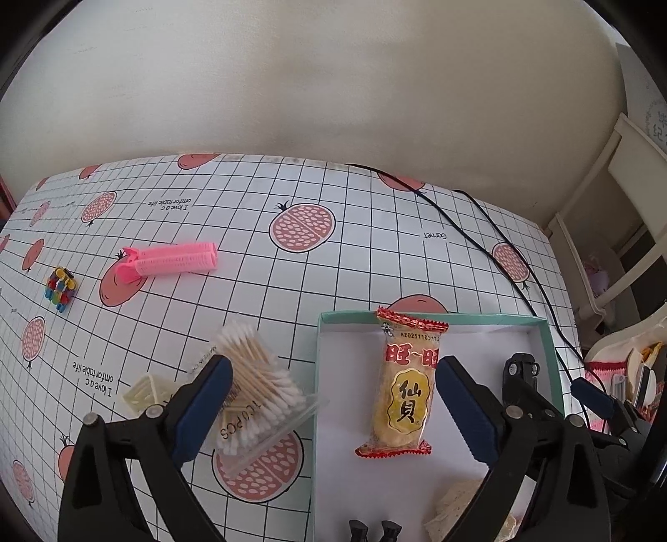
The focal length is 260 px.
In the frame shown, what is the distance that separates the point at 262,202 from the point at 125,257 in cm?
17.1

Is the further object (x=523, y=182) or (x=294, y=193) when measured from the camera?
(x=523, y=182)

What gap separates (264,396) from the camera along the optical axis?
0.136 metres

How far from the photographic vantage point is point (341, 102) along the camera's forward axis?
301 mm

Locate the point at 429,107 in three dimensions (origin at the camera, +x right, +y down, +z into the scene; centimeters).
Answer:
(14.2, -25.8, 28.4)

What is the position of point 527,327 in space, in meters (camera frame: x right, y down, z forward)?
(0.199, 0.041, 0.202)

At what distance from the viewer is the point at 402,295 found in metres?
0.224

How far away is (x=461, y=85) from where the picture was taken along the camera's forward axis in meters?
0.237

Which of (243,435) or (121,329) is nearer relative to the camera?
(243,435)

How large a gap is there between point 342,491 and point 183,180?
38.1 cm

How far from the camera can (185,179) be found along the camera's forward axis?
0.281m

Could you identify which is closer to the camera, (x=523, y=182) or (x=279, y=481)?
(x=279, y=481)

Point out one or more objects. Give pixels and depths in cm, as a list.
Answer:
- box [542, 334]: 19.2 cm
- cotton swab pack [258, 397]: 13.5 cm
- desk [376, 259]: 24.1 cm

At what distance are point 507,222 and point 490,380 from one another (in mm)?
244

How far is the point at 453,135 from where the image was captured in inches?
12.26

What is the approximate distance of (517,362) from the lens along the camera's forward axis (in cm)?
17.0

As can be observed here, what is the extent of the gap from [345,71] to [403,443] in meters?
0.414

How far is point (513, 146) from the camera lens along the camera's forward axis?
0.290 meters
